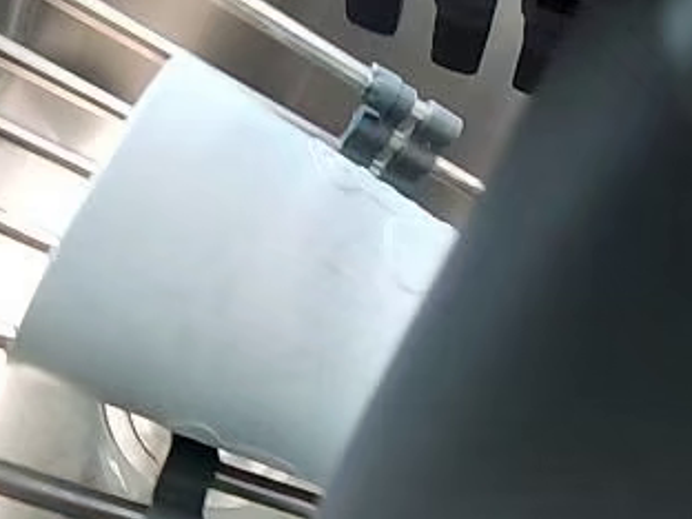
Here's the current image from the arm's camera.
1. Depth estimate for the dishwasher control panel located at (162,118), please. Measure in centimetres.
No dishwasher control panel in view.
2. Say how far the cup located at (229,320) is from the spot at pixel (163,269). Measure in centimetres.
1.4 centimeters.
